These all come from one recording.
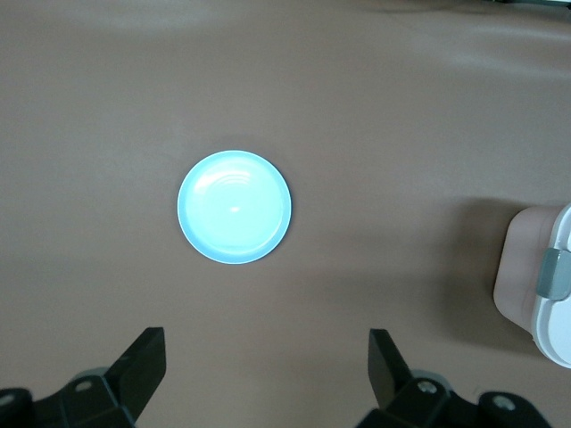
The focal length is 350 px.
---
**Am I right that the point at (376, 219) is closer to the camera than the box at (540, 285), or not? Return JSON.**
{"estimate": false}

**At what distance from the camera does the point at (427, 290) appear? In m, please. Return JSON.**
{"estimate_m": 0.596}

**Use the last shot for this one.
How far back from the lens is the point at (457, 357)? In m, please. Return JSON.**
{"estimate_m": 0.603}

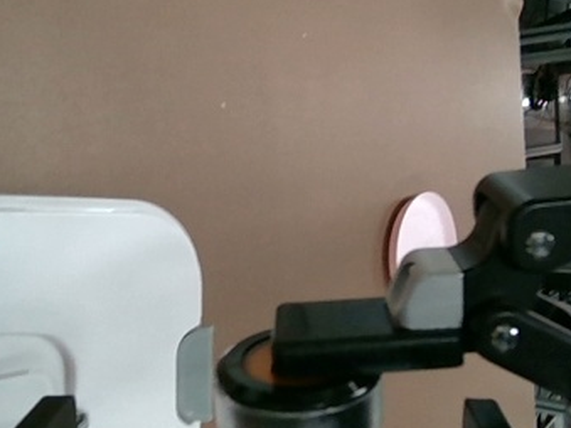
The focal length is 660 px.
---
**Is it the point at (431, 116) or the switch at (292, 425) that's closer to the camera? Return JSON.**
{"estimate": "switch at (292, 425)"}

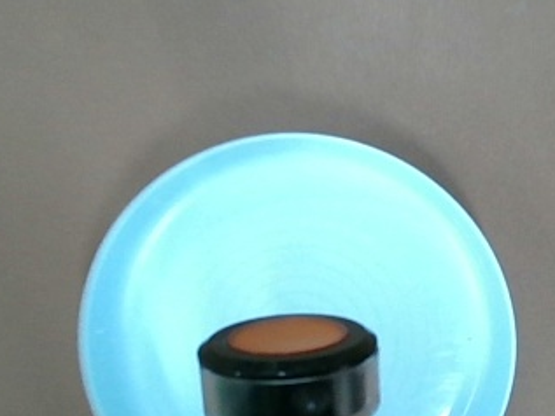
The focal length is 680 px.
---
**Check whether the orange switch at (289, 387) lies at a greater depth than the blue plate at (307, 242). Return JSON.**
{"estimate": false}

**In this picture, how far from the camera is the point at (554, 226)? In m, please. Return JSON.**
{"estimate_m": 0.290}

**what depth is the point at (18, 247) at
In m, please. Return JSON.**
{"estimate_m": 0.318}

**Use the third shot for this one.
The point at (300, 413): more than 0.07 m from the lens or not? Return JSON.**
{"estimate": true}

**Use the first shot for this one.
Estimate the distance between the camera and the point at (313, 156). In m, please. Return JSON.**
{"estimate_m": 0.581}

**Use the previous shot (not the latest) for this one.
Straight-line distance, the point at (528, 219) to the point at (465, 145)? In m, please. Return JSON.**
{"estimate_m": 0.975}

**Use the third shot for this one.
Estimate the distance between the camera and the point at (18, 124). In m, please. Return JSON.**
{"estimate_m": 0.312}

